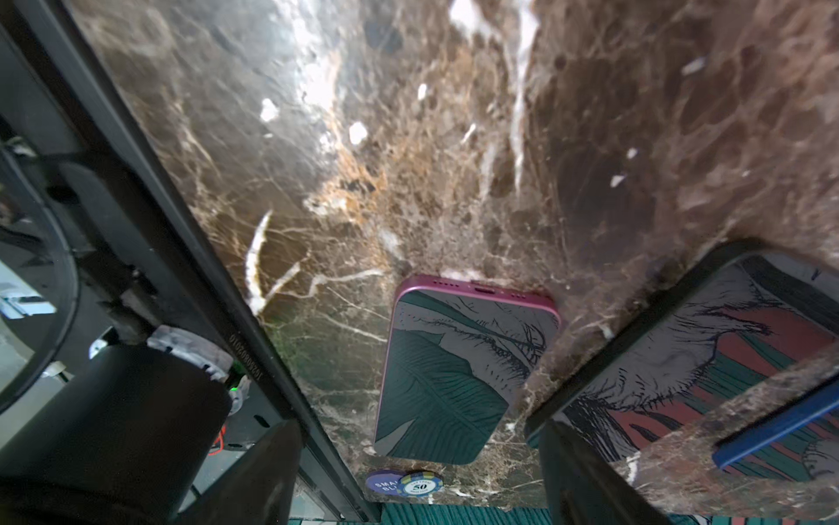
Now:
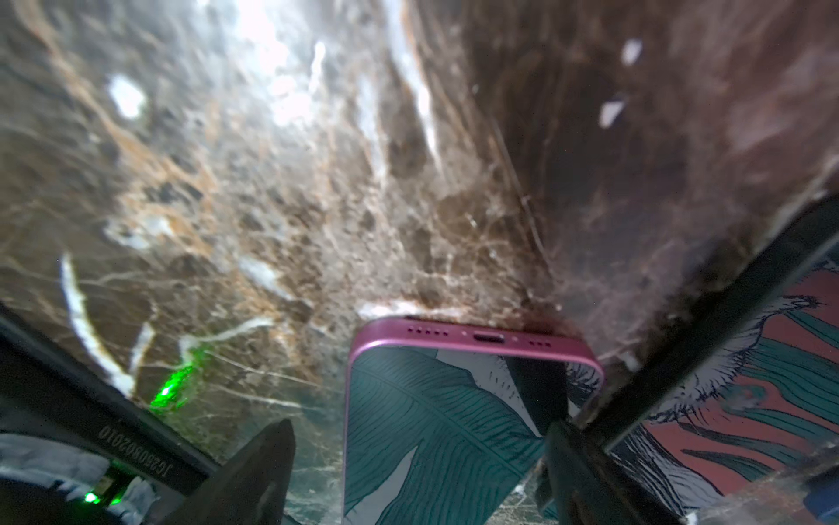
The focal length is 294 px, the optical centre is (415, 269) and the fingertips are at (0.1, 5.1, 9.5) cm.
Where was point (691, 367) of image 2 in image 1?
[640, 334]
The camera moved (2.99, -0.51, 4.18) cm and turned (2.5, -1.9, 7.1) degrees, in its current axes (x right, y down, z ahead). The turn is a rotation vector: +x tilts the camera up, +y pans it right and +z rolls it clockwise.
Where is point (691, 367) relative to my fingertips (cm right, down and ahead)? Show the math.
In image 1: (640, 334)
Lens distortion: small
Without the rotation = (640, 334) rotated by (-2.5, 1.9, -7.1) degrees = (665, 319)
Parallax in y = 319 − 367 = -48 px
Pixels from centre = 319 − 269 = 50 px
Depth = (focal length × move down − pixels from centre × move ahead) ÷ parallax = (294 × (-0.51) − 50 × 4.18) ÷ (-48) = (-149.94 − 209) ÷ (-48) = -358.94 ÷ (-48) = 7.5 cm
Right of the camera ≈ 7.0 cm
Down from the camera ≈ 2.3 cm
From the fingertips = (right, down, depth) − fingertips = (7.0, 2.3, 7.5) − (0.1, 5.1, 9.5) = (6.9, -2.8, -2.0) cm
Between the fingers? no
